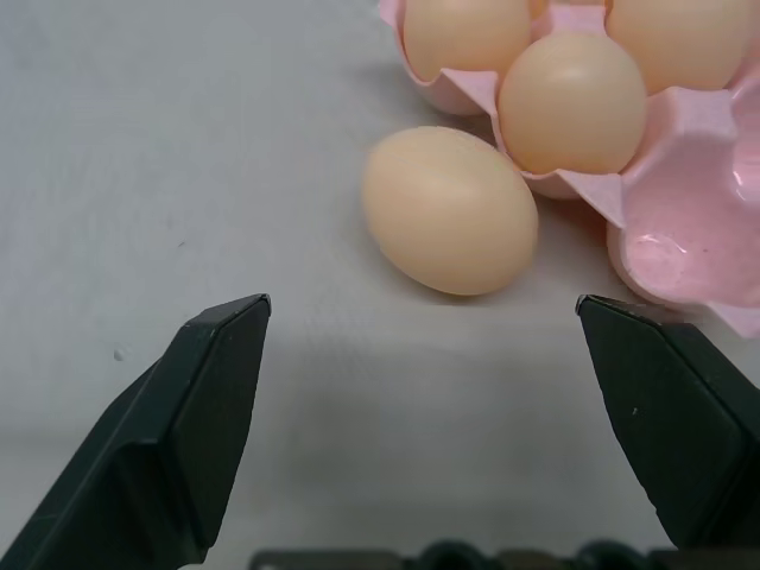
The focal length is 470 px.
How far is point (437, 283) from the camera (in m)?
0.123
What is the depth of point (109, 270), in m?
0.131
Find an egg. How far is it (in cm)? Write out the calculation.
Location: (449, 207)
Opposite edges: (365, 211), (536, 211)
Size in pixels = 536 − 365 = 171 px
Real size ≈ 4.4 cm
Distance from the camera = focal length × real size / size in pixels = 470 × 4.4 / 171 = 12.1 cm
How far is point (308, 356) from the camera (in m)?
0.121
